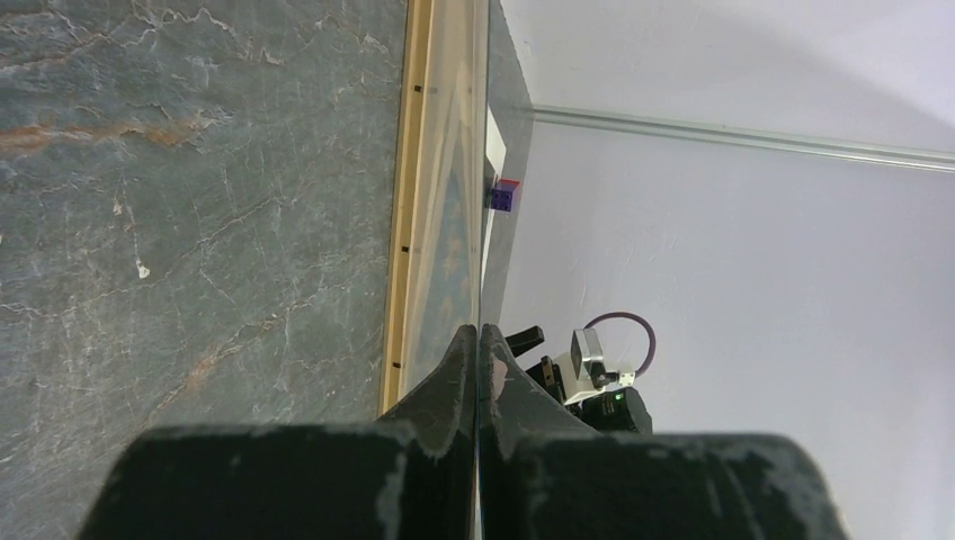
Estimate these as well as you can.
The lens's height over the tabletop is 6.0 inches.
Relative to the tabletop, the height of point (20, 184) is 0.0 inches.
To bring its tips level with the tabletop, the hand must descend 4.9 inches.
